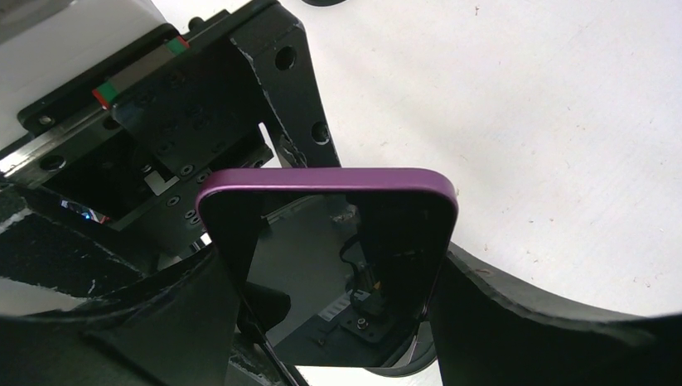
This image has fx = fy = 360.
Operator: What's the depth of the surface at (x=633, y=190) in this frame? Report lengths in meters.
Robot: about 0.311 m
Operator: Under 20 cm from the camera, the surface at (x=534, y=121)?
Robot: no
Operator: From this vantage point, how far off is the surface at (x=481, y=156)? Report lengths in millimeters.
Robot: about 355 mm
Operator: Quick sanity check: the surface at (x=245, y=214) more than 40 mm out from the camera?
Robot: yes
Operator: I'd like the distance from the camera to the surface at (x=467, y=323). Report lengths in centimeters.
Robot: about 9.4 cm
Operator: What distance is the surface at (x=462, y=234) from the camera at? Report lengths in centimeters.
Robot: about 34.2 cm
